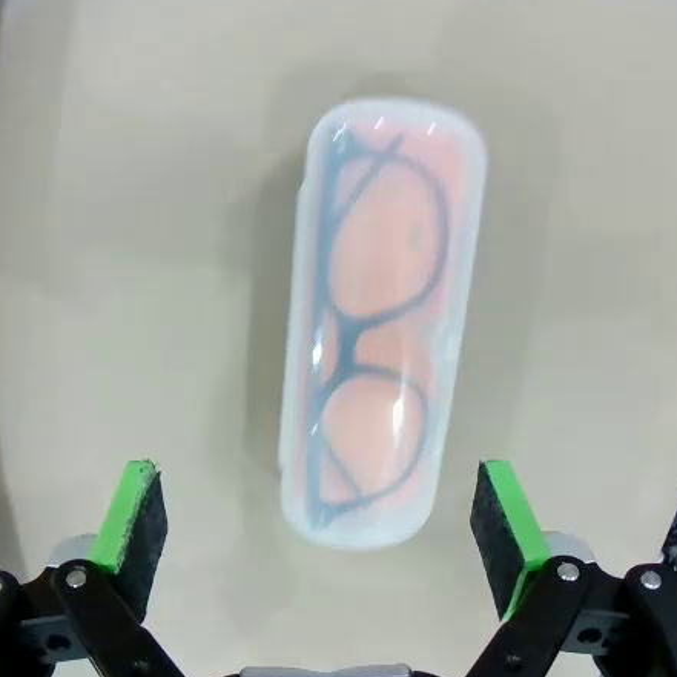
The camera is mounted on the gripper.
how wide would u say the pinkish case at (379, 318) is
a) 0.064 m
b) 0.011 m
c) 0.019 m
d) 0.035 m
a
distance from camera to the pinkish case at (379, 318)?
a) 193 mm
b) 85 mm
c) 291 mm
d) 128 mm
a
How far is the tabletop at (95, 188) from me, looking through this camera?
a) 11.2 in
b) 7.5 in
b
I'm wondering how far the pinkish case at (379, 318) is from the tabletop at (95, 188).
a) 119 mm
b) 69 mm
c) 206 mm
a
